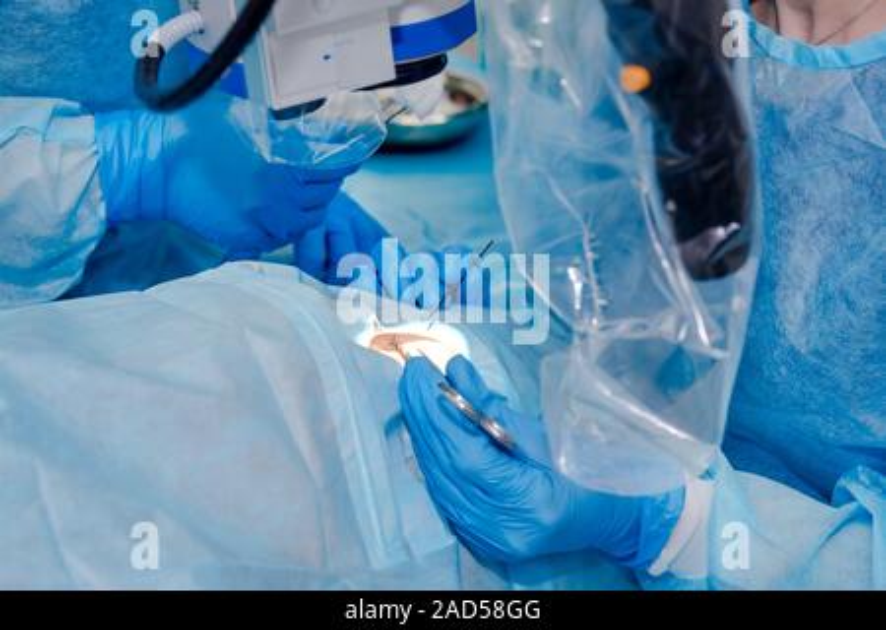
Between the surface at 617,176 and the blue latex glove @ 223,172, which is nearer the lens?
=> The surface at 617,176
How much distance separates the camera from the surface at 833,329?
=> About 0.927 m
How far away does the surface at 881,331 sit from the point where this was shot?
=> About 0.920 m
Estimate depth: the surface at 14,262.
=> About 1.041 m
